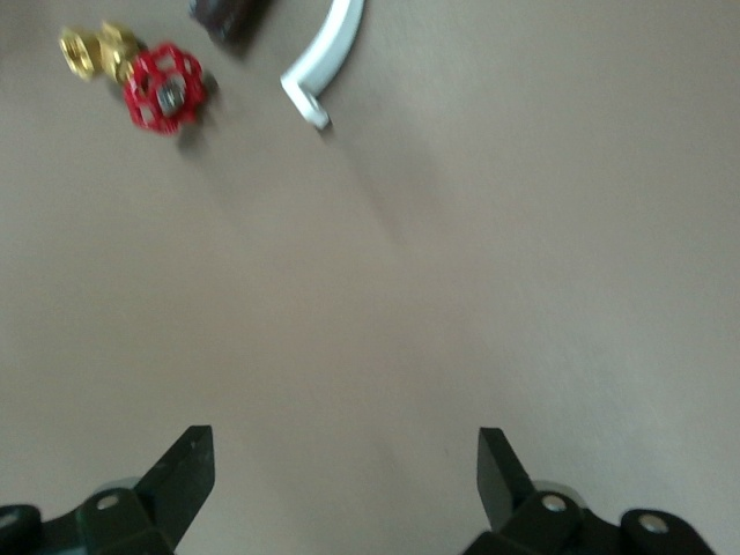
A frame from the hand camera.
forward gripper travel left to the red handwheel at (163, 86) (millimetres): 97
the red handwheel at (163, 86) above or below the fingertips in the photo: above
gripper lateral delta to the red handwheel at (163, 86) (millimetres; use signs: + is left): +106
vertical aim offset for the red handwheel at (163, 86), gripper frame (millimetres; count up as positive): +163
